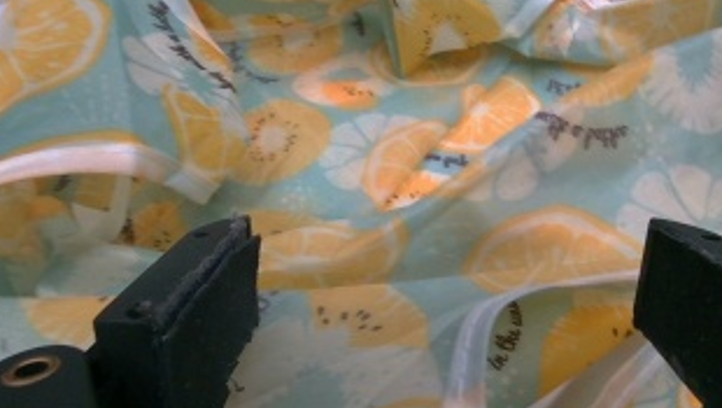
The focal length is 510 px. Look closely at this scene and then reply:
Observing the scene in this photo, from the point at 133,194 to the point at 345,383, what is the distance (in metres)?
0.096

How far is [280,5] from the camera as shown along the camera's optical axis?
23.0cm

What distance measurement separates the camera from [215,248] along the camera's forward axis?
3.31 inches

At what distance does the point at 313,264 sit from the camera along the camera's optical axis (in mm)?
123

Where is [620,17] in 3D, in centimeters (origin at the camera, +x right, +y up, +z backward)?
(10.4, 7.5, -19.5)

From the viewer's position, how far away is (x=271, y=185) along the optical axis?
0.602ft

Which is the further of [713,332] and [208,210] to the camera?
[208,210]

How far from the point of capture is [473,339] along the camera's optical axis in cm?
8.9

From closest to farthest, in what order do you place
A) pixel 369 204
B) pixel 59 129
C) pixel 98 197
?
pixel 59 129 → pixel 98 197 → pixel 369 204

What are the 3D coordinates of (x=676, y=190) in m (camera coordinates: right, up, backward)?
(0.087, 0.004, -0.132)

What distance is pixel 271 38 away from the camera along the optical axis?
25.2 centimetres

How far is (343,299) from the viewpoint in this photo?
0.353 feet

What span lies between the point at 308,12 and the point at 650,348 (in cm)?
19.7

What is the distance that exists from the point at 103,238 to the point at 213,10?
135 mm

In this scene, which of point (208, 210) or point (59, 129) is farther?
point (208, 210)

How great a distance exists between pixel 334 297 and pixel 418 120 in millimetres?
106

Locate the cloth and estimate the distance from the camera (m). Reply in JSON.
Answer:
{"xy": [434, 145], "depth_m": 0.189}

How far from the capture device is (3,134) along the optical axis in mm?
114
